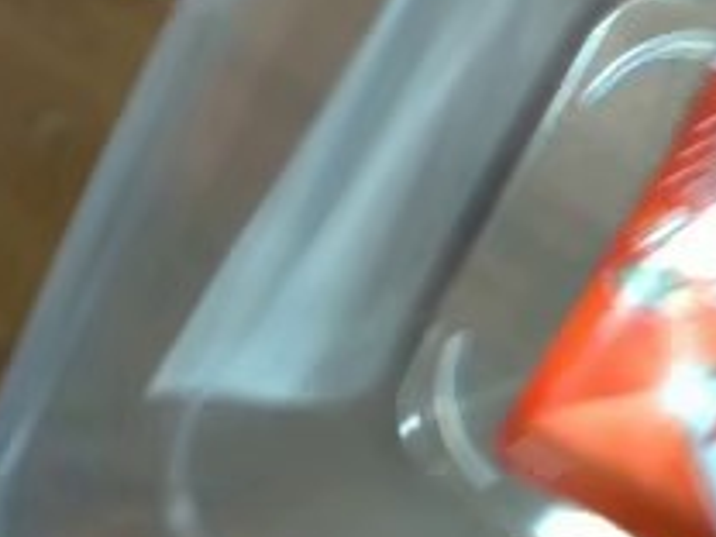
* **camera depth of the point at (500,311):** 23 centimeters.
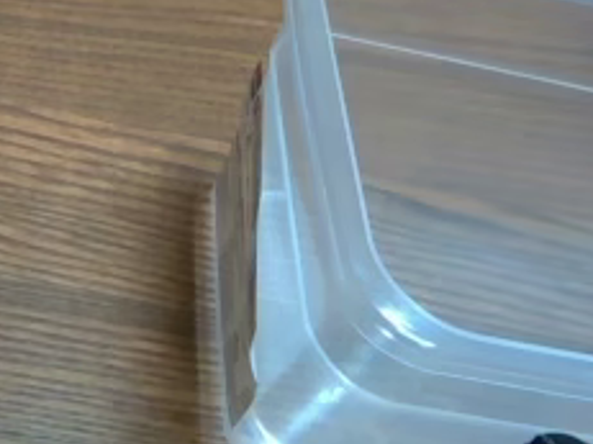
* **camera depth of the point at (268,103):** 21 centimeters.
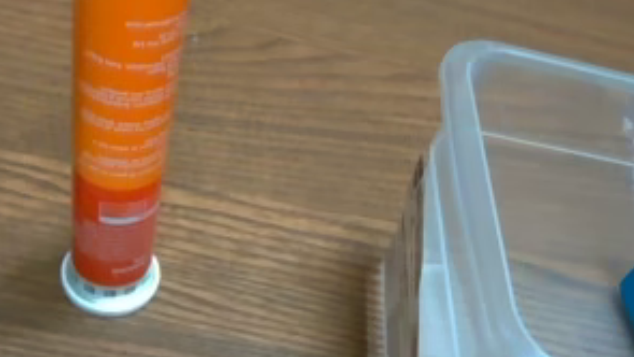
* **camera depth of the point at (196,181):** 29 centimeters.
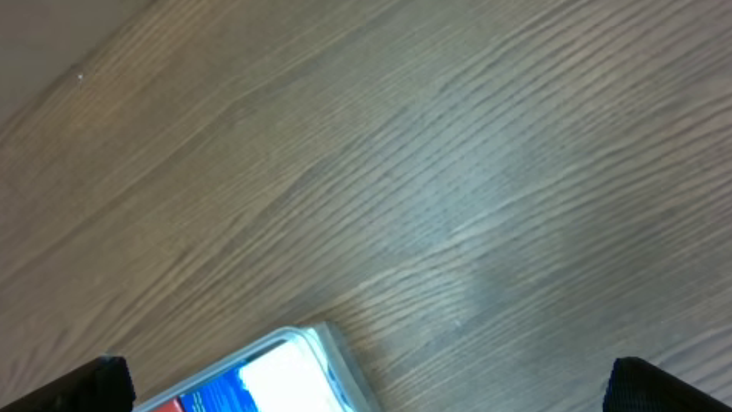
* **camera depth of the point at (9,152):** 58 centimeters.
